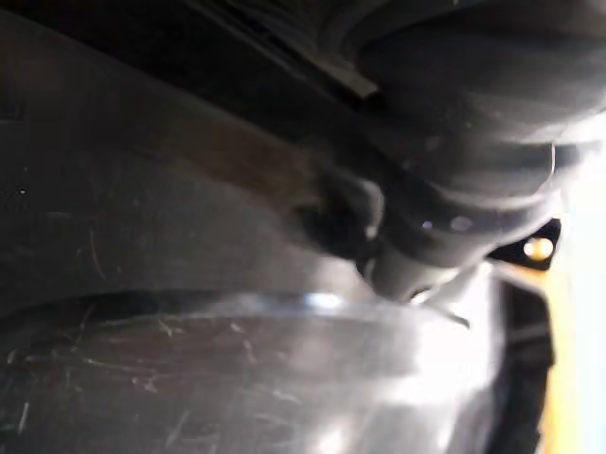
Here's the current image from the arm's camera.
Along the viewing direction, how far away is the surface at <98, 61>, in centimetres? 7.5 centimetres
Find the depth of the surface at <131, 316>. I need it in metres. 0.089 metres
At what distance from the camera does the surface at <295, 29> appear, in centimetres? 7.7 centimetres
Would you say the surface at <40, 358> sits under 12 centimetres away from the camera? yes
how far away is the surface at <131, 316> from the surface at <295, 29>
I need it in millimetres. 96 millimetres
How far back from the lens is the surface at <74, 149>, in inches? 3.0 inches
